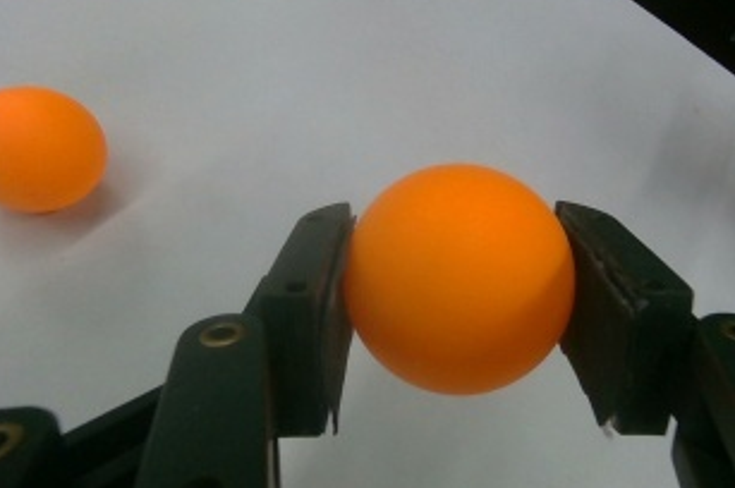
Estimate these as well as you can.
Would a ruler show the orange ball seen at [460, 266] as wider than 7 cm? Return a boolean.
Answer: false
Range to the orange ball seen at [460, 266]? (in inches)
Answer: 2.6 in
